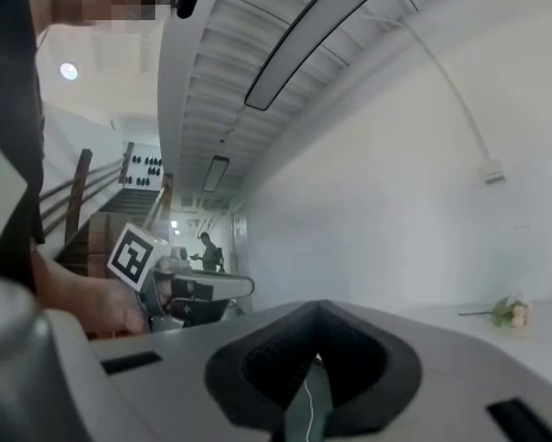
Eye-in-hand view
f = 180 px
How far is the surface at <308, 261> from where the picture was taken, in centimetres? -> 154.9 centimetres
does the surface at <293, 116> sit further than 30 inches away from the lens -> Yes
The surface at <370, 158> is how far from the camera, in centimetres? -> 98.3 centimetres
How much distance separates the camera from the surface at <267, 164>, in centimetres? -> 241.0 centimetres
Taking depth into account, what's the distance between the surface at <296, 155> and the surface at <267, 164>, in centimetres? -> 74.8 centimetres
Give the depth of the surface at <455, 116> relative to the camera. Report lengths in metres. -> 0.501 metres
